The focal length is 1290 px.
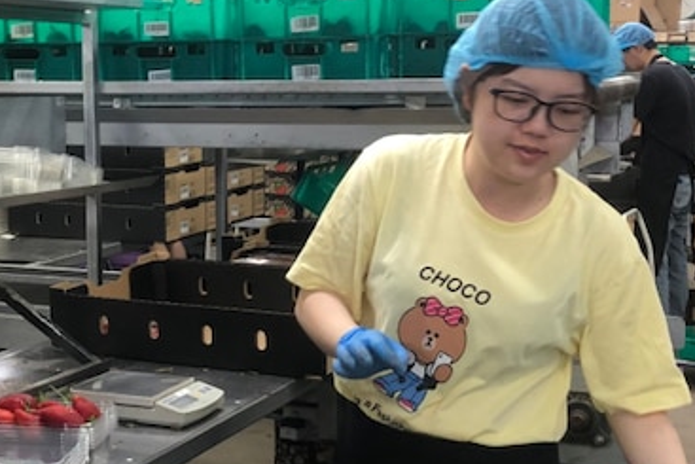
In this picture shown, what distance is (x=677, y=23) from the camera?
8743 mm

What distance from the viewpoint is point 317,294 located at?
2.01m

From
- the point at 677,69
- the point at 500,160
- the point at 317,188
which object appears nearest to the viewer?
the point at 500,160

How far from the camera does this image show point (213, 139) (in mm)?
3615

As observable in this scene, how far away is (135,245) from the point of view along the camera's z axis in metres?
5.24

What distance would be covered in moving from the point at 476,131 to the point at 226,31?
6.20ft

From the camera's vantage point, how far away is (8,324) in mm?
3350

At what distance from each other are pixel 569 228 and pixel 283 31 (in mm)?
1849

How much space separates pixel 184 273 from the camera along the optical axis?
3.47m

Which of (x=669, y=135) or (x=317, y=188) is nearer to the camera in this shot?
(x=317, y=188)

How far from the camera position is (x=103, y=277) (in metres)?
3.80

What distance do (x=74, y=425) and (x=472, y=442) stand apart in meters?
0.72

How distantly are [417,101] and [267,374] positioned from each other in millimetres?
983

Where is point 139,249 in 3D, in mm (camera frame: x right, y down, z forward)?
(-848, 69, 5204)

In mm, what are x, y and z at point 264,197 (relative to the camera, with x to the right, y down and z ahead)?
(-521, -209, 8026)

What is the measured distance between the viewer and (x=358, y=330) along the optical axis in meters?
1.85

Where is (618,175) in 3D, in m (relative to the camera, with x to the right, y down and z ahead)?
(0.95, -0.19, 4.63)

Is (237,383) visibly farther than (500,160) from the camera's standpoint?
Yes

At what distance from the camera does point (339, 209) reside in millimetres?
2009

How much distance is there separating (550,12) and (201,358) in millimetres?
1444

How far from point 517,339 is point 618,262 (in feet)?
0.60

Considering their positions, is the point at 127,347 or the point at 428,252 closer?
the point at 428,252

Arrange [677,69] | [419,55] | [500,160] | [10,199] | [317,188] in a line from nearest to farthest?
[500,160] < [10,199] < [419,55] < [317,188] < [677,69]
